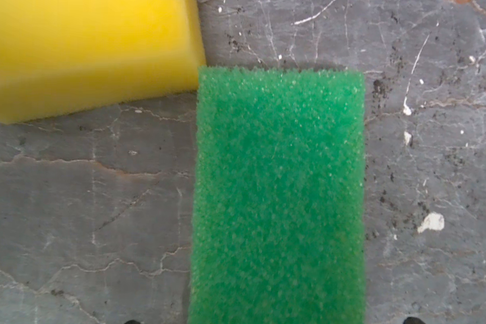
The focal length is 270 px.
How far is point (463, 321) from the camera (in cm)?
12.0
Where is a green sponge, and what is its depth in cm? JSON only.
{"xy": [277, 256], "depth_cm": 10.3}
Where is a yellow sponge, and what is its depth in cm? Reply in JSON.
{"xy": [49, 37], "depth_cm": 9.9}
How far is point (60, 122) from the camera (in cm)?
12.7
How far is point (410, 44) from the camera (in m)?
0.13
